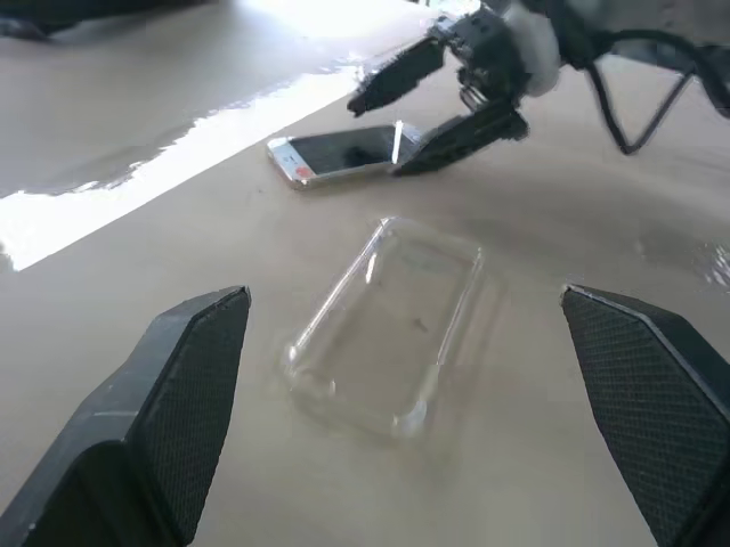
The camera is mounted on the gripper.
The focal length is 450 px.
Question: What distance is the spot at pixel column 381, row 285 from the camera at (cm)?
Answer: 21.6 cm

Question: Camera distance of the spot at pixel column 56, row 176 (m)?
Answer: 0.240 m

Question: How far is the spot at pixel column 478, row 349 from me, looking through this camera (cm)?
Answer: 19.7 cm

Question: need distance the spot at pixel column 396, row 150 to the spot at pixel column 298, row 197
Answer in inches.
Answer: 3.3 in

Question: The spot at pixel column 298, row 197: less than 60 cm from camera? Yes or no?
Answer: Yes

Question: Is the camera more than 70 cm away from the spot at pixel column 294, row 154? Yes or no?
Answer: No

